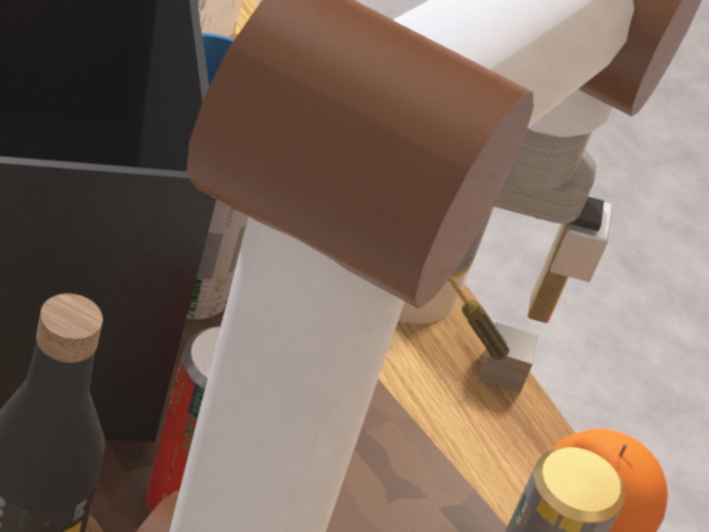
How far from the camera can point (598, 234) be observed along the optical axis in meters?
1.143

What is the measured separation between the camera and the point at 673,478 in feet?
7.450

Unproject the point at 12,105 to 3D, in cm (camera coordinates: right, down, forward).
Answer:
(-24.0, -11.3, 143.1)

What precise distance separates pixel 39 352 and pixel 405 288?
0.315m

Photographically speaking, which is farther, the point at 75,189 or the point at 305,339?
the point at 75,189

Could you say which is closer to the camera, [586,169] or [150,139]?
[586,169]

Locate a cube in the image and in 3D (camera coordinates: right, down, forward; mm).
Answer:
(514, 363), at (105, 64, 1341)

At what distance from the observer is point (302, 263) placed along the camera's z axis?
769mm

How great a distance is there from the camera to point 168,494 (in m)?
1.184

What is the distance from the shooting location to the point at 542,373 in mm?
2341

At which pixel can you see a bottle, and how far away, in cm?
[53,426], 102.1 cm

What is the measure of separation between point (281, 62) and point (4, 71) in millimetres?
716

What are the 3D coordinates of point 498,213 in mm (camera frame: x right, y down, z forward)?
(178, -65, 2525)

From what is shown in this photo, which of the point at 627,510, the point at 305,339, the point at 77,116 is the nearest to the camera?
the point at 305,339

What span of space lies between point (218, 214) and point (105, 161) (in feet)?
0.603

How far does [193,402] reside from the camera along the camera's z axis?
1.129 meters

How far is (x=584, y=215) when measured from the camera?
3.745ft

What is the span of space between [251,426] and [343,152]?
6.39 inches

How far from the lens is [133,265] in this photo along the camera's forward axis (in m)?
1.142
